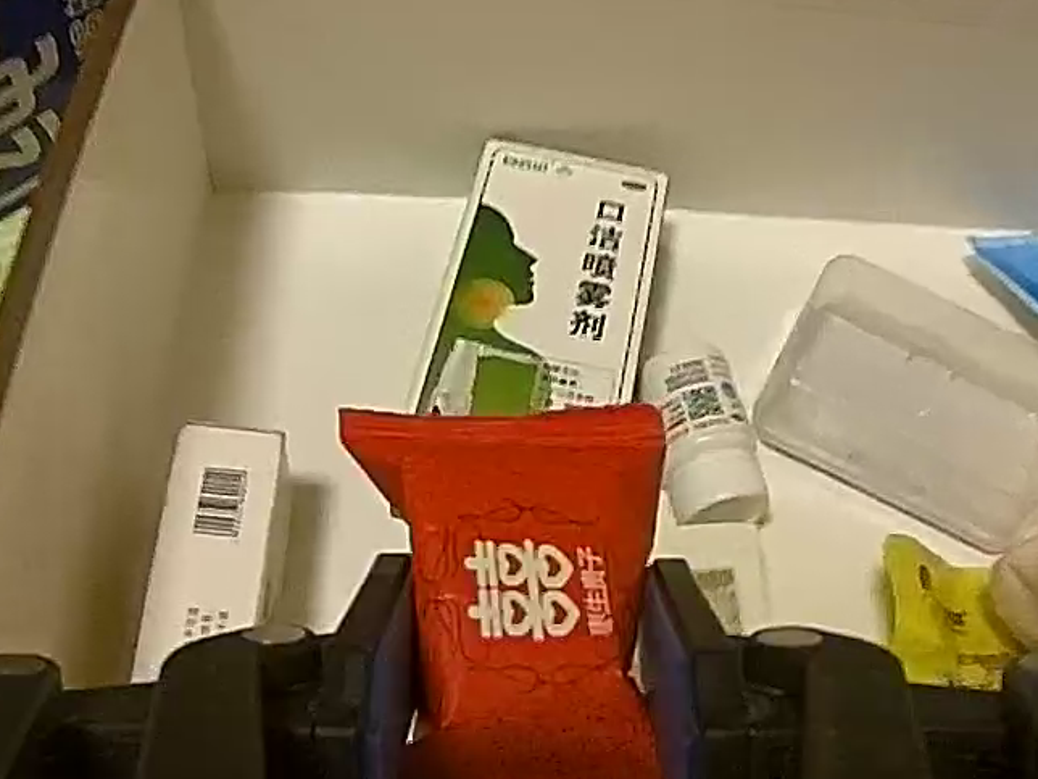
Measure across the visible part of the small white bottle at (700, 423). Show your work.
Actual span: about 4.9 cm
Opposite edges: (681, 348), (725, 522)
Apparent span = sqrt((725 - 681)^2 + (522 - 348)^2) = 179 px
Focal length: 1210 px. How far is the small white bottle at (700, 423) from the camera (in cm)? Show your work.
Depth = focal length * actual span / apparent span = 1210 * 4.9 / 179 = 33.1 cm
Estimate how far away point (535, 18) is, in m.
0.325
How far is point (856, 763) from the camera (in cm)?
8.1
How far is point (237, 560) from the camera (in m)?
0.260
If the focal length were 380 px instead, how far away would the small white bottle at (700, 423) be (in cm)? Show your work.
Depth = focal length * actual span / apparent span = 380 * 4.9 / 179 = 10.4 cm
